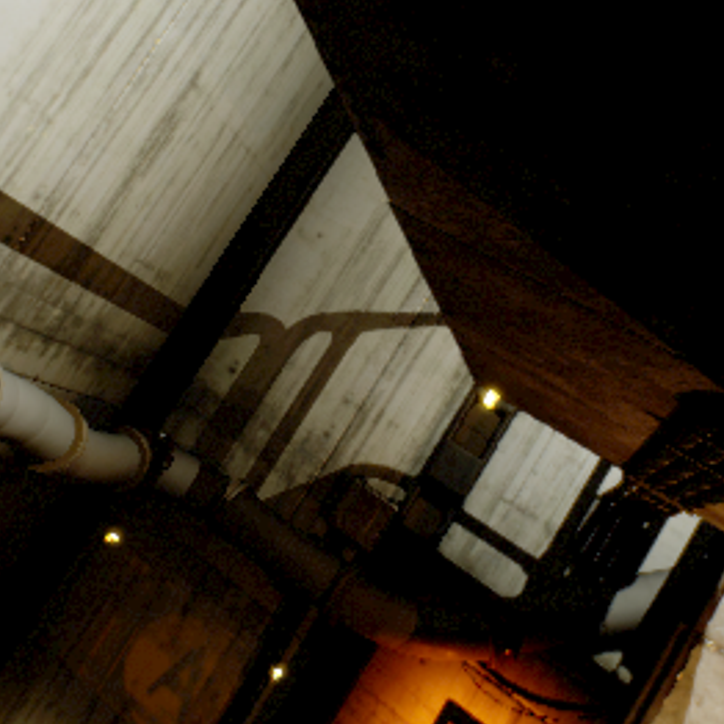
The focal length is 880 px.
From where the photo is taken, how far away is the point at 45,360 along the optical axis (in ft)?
28.3

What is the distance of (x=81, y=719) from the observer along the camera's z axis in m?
10.2

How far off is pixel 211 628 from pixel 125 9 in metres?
6.63

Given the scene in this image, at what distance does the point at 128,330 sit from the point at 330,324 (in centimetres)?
234

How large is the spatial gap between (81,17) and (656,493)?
539 centimetres

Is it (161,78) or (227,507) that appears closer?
(161,78)

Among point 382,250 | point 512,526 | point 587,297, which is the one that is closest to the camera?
point 587,297

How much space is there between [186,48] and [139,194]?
5.01 ft

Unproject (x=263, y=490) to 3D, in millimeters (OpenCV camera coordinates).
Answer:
(-1167, 1389, 10242)

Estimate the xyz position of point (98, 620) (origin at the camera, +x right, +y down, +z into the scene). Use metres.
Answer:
(-3.07, 2.88, 10.34)

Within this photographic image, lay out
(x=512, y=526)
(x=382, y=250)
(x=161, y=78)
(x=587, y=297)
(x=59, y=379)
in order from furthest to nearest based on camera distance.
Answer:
1. (x=382, y=250)
2. (x=512, y=526)
3. (x=59, y=379)
4. (x=161, y=78)
5. (x=587, y=297)

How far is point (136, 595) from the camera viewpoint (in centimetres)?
1031

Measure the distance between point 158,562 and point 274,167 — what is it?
483cm

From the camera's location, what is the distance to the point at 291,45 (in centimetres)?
937

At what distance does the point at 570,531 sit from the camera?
9557mm

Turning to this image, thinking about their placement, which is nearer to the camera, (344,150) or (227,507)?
(227,507)

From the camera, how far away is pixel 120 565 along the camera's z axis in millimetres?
10402

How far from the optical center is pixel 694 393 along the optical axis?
3260 mm

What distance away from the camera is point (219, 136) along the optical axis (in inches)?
359

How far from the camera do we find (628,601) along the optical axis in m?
8.85

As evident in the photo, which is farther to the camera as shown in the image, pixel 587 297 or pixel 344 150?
pixel 344 150

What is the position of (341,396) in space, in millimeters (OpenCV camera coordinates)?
(-290, 331, 10260)

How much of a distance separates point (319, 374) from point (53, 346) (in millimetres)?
3103
